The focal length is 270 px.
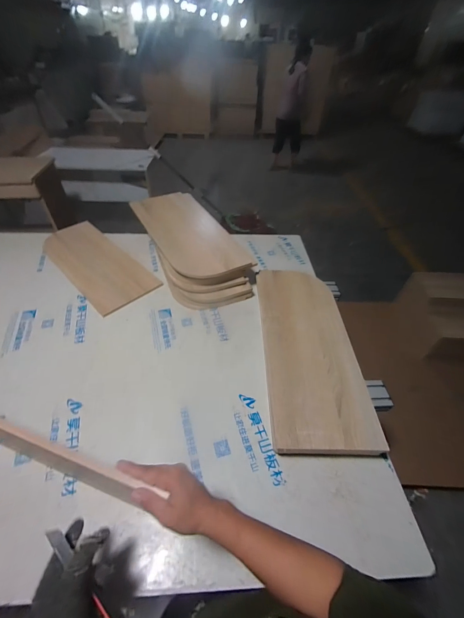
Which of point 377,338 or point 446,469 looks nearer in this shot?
point 446,469

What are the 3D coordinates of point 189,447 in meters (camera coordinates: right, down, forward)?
(-0.097, 0.319, 0.629)

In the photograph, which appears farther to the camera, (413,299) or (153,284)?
(413,299)

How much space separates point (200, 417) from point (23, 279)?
855mm

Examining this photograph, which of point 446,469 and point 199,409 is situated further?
point 446,469

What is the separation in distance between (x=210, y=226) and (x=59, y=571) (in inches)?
39.14

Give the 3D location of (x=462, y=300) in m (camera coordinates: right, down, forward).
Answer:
(1.198, -0.042, 1.417)

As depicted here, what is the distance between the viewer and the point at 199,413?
0.683 m

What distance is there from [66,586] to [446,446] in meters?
1.748

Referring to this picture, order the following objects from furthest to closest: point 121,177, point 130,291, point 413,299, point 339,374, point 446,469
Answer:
1. point 121,177
2. point 413,299
3. point 446,469
4. point 130,291
5. point 339,374

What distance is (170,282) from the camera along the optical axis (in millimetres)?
1007

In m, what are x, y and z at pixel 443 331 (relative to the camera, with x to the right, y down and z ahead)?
(1.191, 0.128, 1.535)

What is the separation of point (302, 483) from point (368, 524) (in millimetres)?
141

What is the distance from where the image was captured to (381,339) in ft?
6.000

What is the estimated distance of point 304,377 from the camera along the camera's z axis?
0.681 meters

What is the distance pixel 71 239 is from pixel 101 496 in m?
1.019

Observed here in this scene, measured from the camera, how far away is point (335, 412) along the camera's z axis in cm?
62.8

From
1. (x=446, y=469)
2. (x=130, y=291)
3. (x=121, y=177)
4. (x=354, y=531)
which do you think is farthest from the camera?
(x=121, y=177)

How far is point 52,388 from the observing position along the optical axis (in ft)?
2.337

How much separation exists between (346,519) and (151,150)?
2.523 meters

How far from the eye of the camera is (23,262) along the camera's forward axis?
106.7 cm

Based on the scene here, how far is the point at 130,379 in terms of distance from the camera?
743 millimetres

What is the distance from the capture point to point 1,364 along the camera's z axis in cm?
76.1
